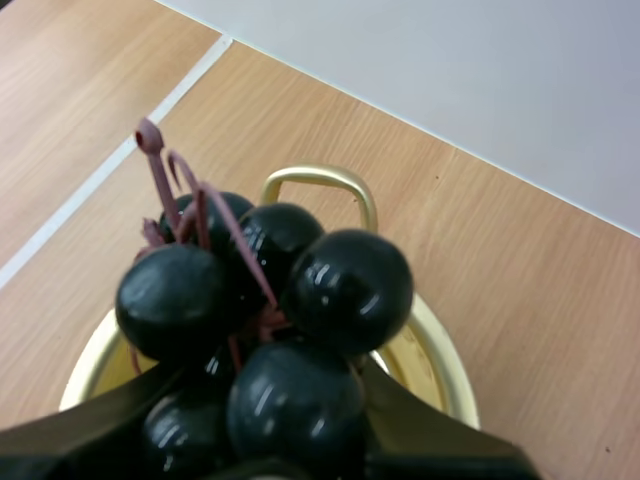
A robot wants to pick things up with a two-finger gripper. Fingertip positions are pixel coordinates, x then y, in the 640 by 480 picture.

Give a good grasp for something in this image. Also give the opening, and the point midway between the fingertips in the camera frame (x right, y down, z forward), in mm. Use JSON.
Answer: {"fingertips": [[290, 162], [350, 247]], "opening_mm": 57, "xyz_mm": [-3, -20, 190]}

